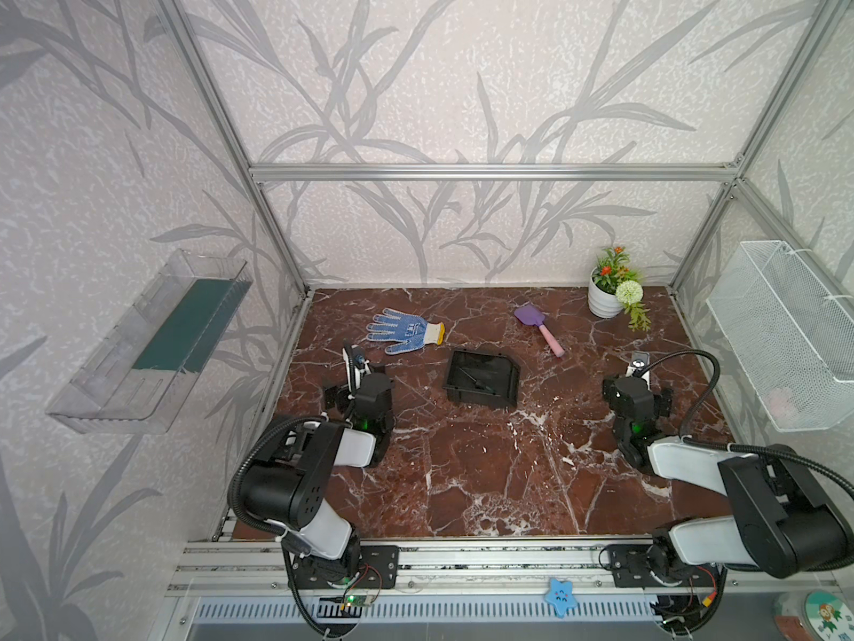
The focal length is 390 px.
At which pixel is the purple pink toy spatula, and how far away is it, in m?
(527, 313), 1.169 m
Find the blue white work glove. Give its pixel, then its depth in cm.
(408, 333), 111.7 cm
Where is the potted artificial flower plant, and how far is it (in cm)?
(617, 288), 103.6 cm
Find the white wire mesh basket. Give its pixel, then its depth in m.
(810, 366), 0.643 m
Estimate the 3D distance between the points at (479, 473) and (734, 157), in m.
0.972
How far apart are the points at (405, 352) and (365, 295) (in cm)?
25.6
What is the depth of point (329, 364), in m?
1.056
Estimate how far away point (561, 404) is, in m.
0.981
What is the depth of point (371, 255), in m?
1.190
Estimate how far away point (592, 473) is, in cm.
87.4
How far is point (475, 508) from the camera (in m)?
0.823
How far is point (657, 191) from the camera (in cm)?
103.7
